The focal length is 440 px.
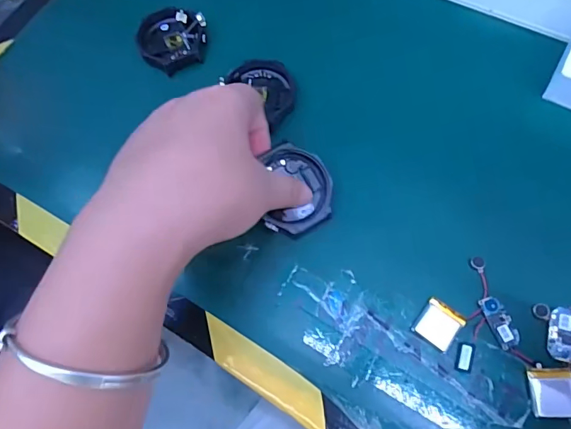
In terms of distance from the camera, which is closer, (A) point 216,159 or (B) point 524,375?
(A) point 216,159

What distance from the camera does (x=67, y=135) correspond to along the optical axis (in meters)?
0.36

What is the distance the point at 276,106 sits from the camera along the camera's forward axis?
296 mm

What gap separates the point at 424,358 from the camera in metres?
0.24

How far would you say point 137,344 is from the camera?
0.17m

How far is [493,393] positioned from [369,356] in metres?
0.07

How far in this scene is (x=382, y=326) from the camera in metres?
0.25

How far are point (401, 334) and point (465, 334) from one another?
34 mm

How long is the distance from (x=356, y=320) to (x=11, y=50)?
1.075 ft

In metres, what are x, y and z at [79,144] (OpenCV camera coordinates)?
(-0.174, -0.059, 0.367)

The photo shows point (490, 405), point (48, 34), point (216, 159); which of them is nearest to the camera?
point (216, 159)

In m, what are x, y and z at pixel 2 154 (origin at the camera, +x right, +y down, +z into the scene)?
(-0.208, -0.044, 0.321)

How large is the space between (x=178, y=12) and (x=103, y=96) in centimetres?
11.1

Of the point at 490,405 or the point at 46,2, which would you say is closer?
the point at 490,405

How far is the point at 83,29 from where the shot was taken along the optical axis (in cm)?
37.2

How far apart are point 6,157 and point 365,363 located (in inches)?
11.44

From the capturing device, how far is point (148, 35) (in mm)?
324

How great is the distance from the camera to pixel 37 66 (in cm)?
35.0

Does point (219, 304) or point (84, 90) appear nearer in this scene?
point (219, 304)

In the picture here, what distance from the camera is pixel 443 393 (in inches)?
9.13

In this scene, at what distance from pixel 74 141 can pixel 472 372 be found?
13.29 inches

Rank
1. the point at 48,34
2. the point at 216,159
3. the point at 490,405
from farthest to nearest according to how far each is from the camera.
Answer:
1. the point at 48,34
2. the point at 490,405
3. the point at 216,159

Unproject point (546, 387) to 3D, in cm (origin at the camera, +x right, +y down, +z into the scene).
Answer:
(13.4, 8.9, 22.7)
